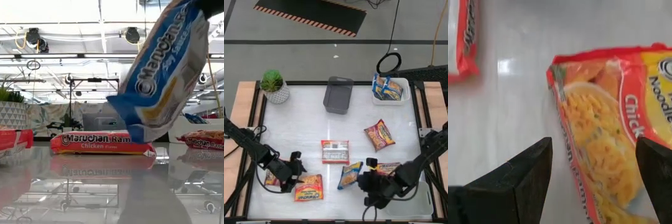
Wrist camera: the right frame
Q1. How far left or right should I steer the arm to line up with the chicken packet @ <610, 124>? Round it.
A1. Right by 1 cm.

